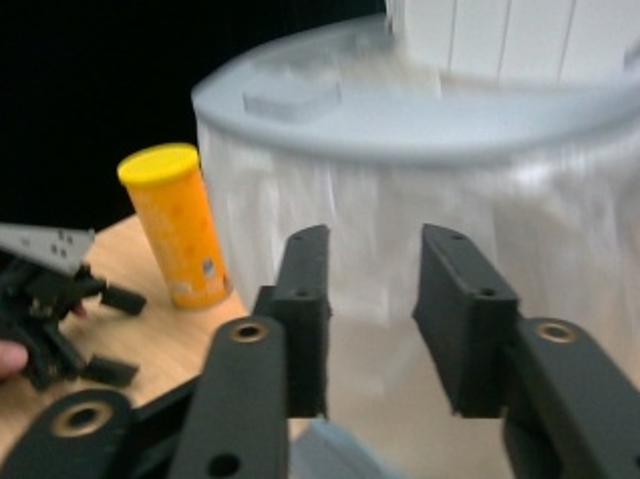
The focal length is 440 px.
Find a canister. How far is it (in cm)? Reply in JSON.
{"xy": [178, 224], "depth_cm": 39.4}
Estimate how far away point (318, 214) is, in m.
0.131
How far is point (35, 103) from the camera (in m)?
0.958
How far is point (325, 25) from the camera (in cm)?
142.0
